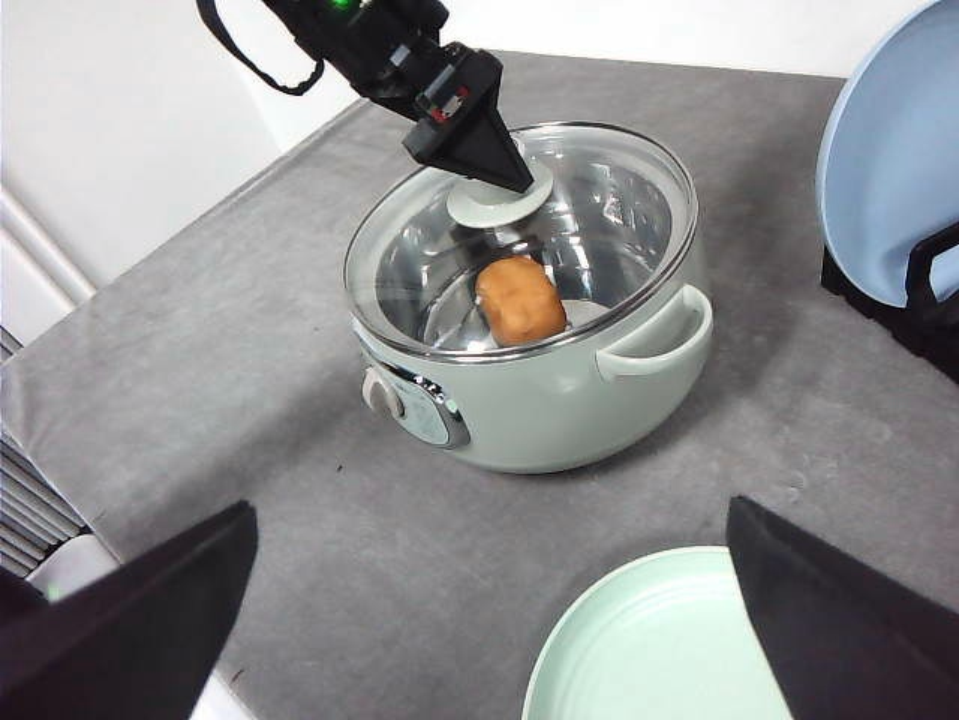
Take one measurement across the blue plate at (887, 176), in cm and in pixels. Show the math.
Real span ≈ 16.9 cm
Edges: (887, 36), (887, 303)
Apparent span = 303 - 36 = 267 px
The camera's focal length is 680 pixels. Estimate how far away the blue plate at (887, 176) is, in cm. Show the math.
Distance from the camera = focal length × real span / apparent span = 680 × 16.9 / 267 = 43.0 cm
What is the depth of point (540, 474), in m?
0.48
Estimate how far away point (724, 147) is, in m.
0.68
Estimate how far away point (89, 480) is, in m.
0.60
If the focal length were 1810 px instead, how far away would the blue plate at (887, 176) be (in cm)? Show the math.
Distance from the camera = focal length × real span / apparent span = 1810 × 16.9 / 267 = 114.6 cm
